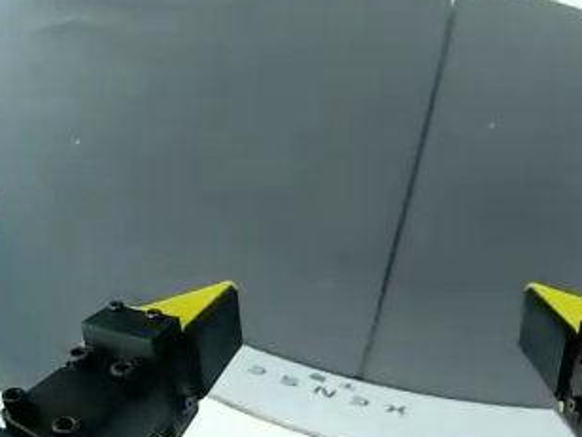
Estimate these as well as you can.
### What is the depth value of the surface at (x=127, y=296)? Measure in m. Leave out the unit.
0.392

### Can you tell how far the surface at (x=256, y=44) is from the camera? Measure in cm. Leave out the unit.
36.1

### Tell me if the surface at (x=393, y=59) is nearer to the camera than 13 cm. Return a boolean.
False

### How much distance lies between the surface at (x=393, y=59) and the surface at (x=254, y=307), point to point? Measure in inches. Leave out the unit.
9.8

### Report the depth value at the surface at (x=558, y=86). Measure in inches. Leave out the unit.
10.6

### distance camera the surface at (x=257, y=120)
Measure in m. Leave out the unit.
0.355

